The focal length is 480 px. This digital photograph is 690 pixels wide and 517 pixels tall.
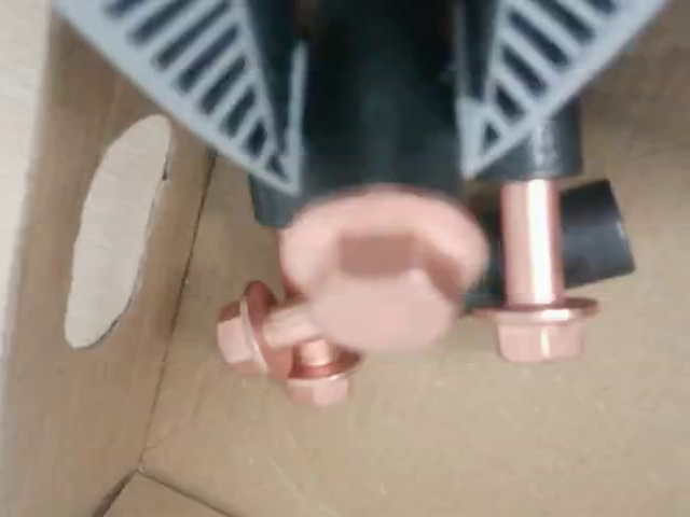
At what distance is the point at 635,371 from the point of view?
6.00 inches

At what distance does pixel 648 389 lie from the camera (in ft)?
0.50

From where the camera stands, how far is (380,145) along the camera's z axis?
0.361ft

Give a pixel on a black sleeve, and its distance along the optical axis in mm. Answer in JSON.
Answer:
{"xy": [371, 129], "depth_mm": 111}

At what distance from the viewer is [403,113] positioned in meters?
0.11

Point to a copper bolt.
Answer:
(380, 276)

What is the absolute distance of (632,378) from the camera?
153mm

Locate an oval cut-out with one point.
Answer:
(113, 232)
